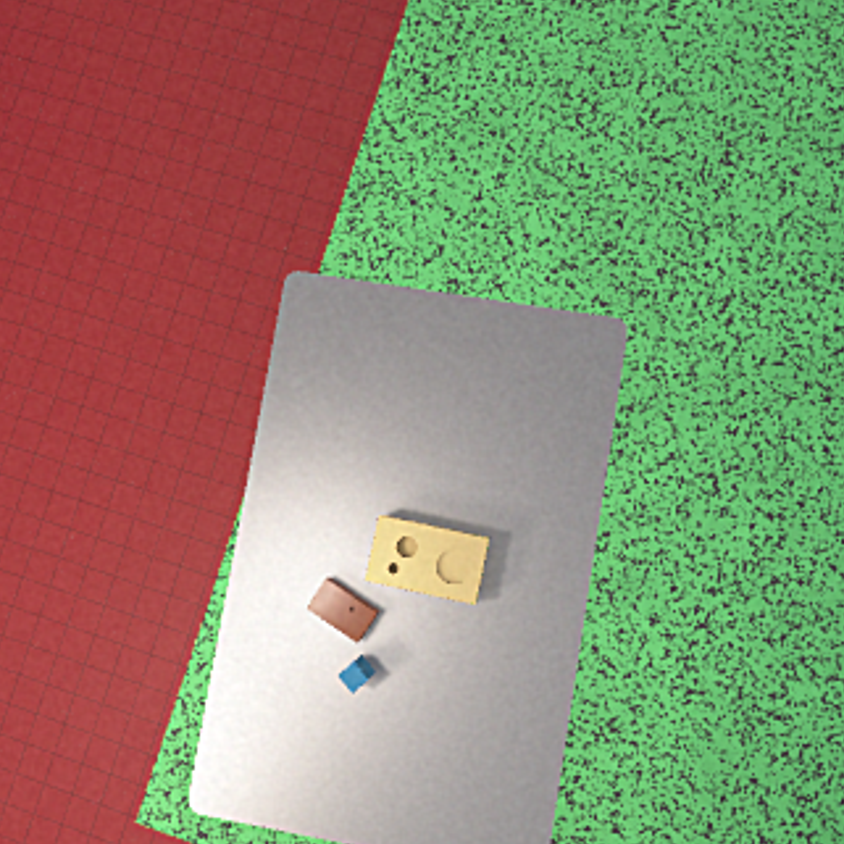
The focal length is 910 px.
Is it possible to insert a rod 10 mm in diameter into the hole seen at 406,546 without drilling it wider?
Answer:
yes
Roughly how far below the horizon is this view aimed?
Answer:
82°
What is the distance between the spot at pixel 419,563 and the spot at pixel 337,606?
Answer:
102 mm
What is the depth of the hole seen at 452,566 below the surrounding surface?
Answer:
8 mm
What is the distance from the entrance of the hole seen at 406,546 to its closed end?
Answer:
19 mm
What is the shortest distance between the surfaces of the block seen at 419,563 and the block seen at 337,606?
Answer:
24 mm
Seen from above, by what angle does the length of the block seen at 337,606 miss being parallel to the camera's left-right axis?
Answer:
33°
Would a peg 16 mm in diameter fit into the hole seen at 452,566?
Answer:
yes
